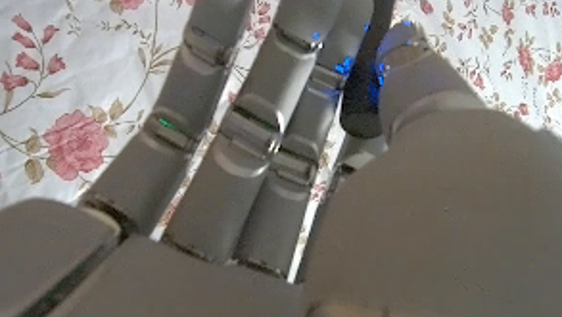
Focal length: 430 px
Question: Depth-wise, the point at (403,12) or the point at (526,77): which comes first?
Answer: the point at (403,12)

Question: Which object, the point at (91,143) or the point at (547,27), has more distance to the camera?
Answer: the point at (547,27)

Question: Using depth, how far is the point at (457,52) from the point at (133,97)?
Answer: 703 mm

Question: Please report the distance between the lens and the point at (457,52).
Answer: 950 mm

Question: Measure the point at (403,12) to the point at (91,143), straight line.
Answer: 631 mm

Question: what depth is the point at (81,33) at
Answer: 594 mm

